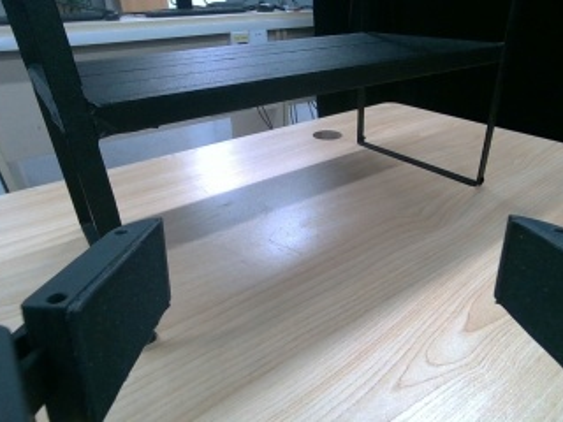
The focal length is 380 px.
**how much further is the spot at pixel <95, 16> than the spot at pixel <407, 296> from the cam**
113.6 centimetres

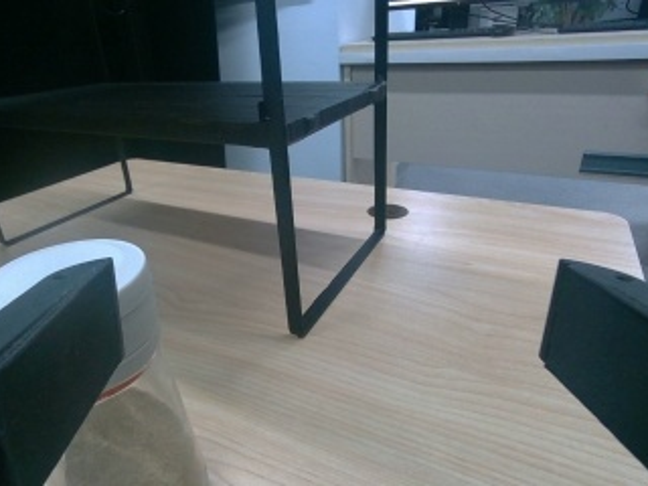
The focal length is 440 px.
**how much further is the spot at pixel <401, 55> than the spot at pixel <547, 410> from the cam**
120.3 centimetres

